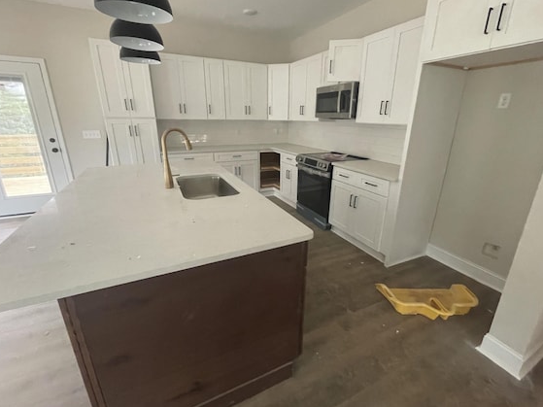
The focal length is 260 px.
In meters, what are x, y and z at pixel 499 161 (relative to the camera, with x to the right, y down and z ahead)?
(1.97, -0.36, 2.14)

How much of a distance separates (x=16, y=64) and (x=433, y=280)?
18.1 ft

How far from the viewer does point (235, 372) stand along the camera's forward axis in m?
1.32

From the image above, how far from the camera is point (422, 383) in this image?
149 cm

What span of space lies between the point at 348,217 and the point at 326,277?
33.5 inches

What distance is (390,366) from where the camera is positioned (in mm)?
1589

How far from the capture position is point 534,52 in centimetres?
169

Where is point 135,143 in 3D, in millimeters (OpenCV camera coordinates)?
(-1926, -863, 3724)

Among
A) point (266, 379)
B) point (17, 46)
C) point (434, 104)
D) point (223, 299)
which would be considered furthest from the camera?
point (17, 46)

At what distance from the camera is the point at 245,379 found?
1.37 meters

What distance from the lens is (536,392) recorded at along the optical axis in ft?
4.62

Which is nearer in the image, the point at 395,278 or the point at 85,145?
the point at 395,278

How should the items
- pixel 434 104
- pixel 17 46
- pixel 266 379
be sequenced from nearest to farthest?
pixel 266 379 < pixel 434 104 < pixel 17 46

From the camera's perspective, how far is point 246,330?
1274mm

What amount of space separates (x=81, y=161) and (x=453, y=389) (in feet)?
16.2

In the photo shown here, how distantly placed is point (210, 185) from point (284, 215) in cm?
117

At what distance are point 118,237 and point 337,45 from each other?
3.13 metres

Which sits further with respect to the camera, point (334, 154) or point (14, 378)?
point (334, 154)

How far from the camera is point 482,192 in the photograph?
7.54ft

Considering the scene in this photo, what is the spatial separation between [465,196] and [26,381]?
3.59 meters

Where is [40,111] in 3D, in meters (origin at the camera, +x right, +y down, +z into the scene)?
(-3.16, -1.27, 3.63)

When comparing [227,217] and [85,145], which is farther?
[85,145]

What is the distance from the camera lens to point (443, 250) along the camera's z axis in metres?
2.68
